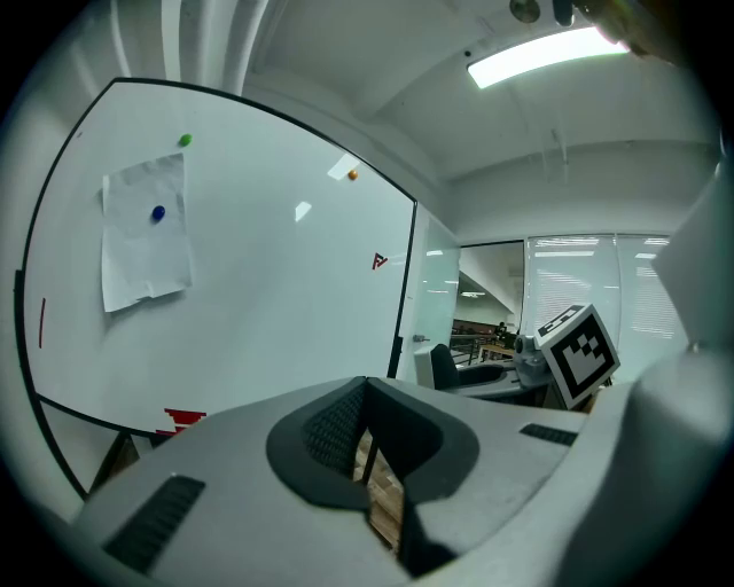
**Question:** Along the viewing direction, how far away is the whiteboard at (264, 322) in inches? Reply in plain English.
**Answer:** About 14.4 inches.

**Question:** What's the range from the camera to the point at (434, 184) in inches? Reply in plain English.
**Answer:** The point at (434, 184) sits about 91.6 inches away.

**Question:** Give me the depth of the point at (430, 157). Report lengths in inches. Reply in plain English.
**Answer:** The point at (430, 157) sits about 84.9 inches away.

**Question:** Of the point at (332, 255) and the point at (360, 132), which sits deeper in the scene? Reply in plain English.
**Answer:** The point at (360, 132) is more distant.

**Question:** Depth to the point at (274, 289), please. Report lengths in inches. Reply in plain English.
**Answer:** Somewhere near 14.9 inches.

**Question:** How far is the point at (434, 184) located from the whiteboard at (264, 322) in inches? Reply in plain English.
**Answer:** Looks like 115.3 inches.

